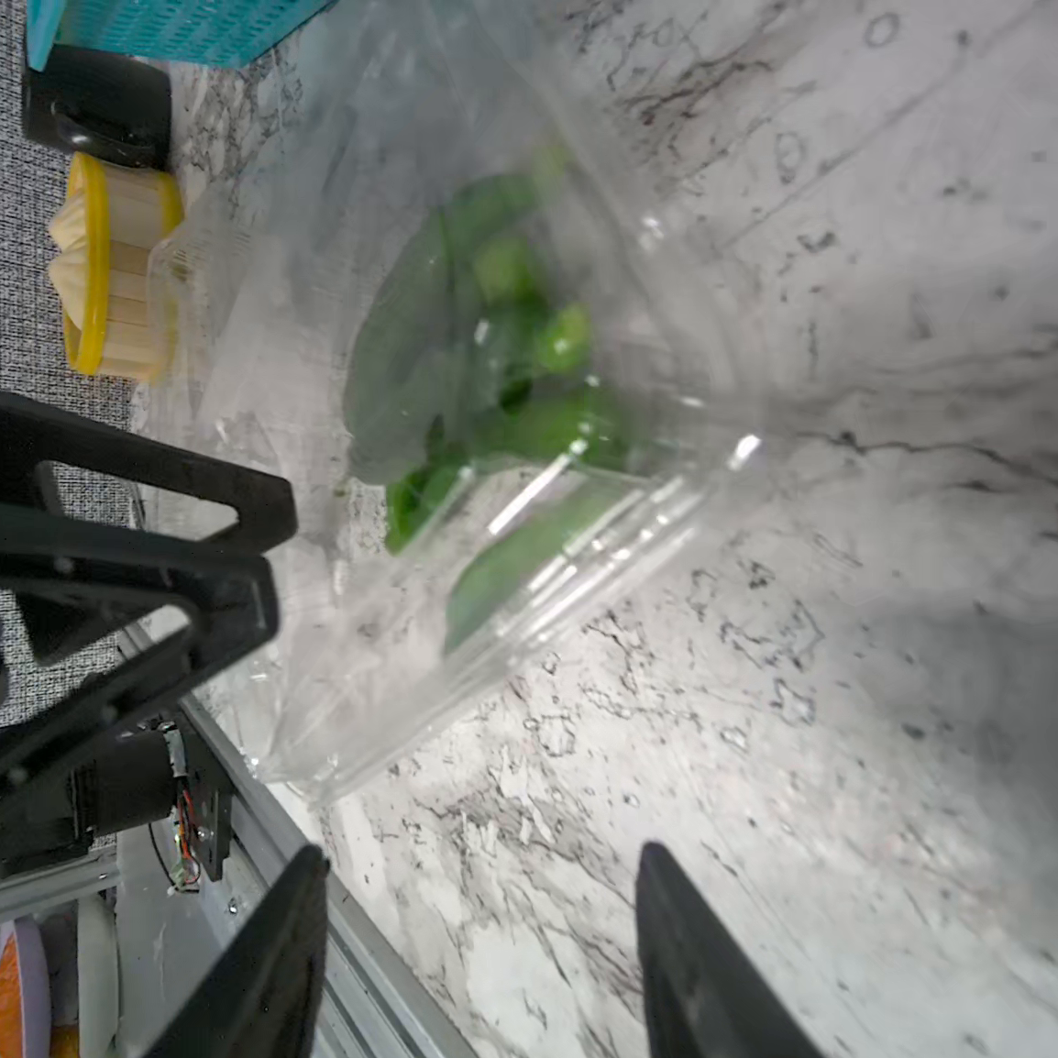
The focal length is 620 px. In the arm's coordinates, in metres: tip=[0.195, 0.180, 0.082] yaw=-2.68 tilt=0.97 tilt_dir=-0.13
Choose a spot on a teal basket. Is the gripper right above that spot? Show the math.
Teal basket: at (182, 39)
Spot straight below the gripper: (729, 775)
Gap right in the image ~ -0.277 m
Gap up in the image ~ 0.297 m
Image right, in the arm's axes = (cos(yaw), sin(yaw)) = (cos(-2.68), sin(-2.68)) = (-0.895, -0.445)
Image up, in the arm's axes = (-sin(yaw), cos(yaw)) = (0.445, -0.895)
Move = gap right * image right + gap up * image up = -0.277 * (-0.895, -0.445) + 0.297 * (0.445, -0.895) = (0.380, -0.143) m
New position = tip + move = (0.195, 0.180) + (0.380, -0.143) = (0.575, 0.037) m
Distance to move = sqrt(0.380**2 + (-0.143)**2) = 0.406 m
Lined up (within 0.02 m)? 0.406 >= 0.02, so no
